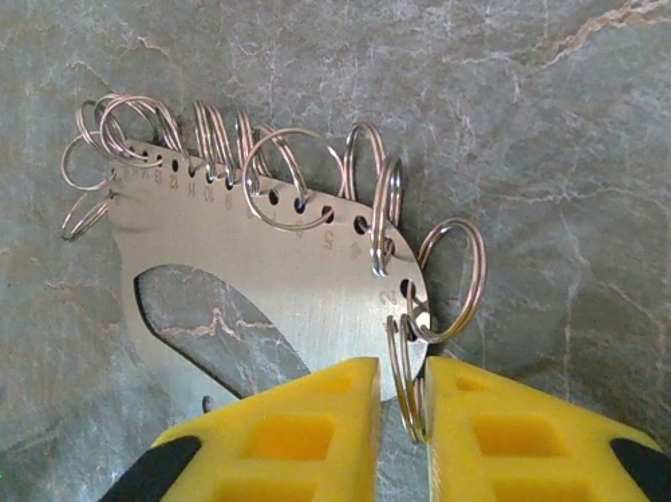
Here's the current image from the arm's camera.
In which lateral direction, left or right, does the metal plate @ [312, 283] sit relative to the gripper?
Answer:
Left.
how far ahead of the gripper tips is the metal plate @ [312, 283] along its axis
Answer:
0.032 meters.
